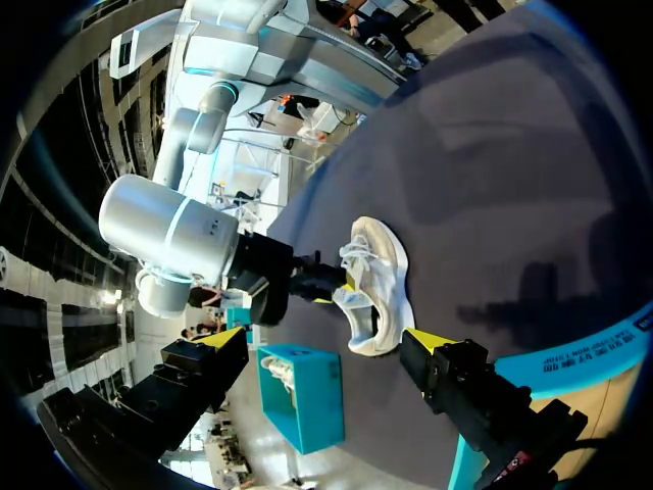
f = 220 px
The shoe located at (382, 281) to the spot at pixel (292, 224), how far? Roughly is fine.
64 cm.
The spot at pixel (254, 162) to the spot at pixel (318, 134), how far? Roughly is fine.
148 cm.
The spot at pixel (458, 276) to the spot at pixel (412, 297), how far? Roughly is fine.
10 cm.
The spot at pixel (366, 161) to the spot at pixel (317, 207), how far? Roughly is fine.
26 cm.
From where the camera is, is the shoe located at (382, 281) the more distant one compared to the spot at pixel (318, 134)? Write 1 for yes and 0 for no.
0
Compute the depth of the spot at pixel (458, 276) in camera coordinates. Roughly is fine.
30 cm.
